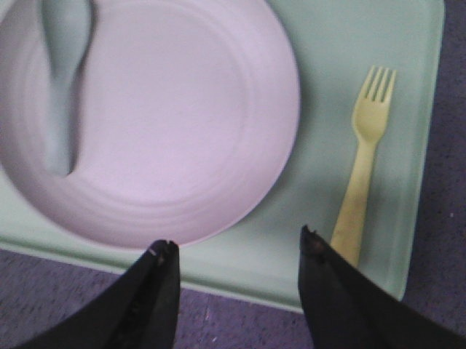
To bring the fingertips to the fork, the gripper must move 4.1 inches to the right, 0.6 inches up and 6.9 inches forward.
